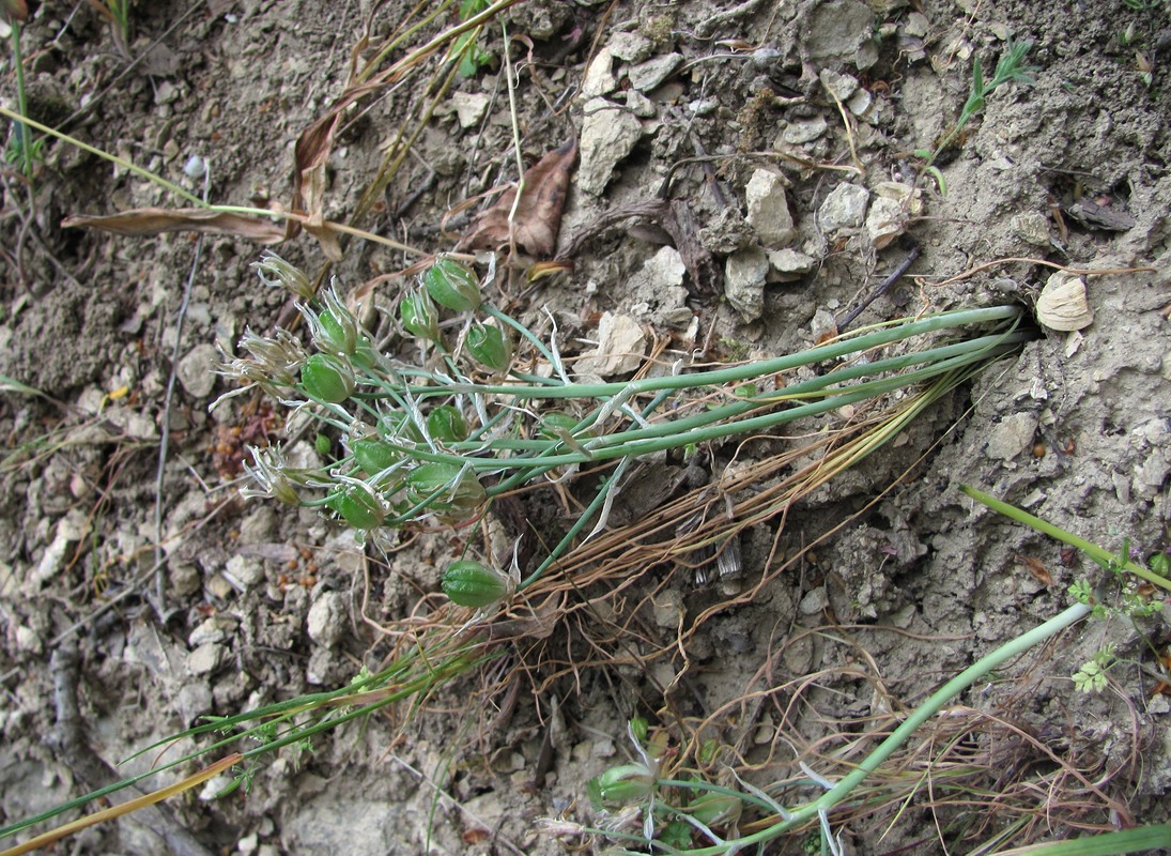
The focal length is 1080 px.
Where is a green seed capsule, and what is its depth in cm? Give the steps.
Position in the image: (476, 584)
Endpoints: (443, 579), (512, 590)
Size in pixels = √((512 - 443)² + (590 - 579)²) = 70 px
Actual size ≈ 1.2 cm
Depth = focal length × actual size / size in pixels = 1080 × 1.2 / 70 = 18.5 cm
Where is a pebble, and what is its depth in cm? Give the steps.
Position in the image: (604, 143)
Endpoints: (589, 194), (616, 104)
Size in pixels = √((616 - 589)² + (194 - 104)²) = 94 px
Actual size ≈ 1.9 cm
Depth = focal length × actual size / size in pixels = 1080 × 1.9 / 94 = 21.8 cm
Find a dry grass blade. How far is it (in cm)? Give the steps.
Position in the image: (181, 223)
Endpoints: (63, 220), (283, 227)
Size in pixels = √((283 - 63)² + (227 - 220)²) = 220 px
Actual size ≈ 4.9 cm
Depth = focal length × actual size / size in pixels = 1080 × 4.9 / 220 = 24.1 cm
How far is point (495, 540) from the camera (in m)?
0.212
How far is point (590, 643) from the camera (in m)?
0.207
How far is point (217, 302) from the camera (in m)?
0.244
